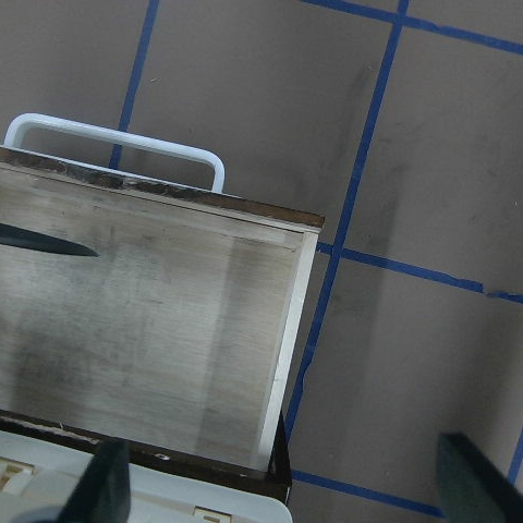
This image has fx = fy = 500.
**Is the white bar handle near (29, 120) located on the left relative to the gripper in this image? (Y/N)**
Y

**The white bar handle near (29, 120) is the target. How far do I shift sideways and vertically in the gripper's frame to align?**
6.9 inches left, 5.7 inches up

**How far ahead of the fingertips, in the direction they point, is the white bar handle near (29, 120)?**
9.4 inches

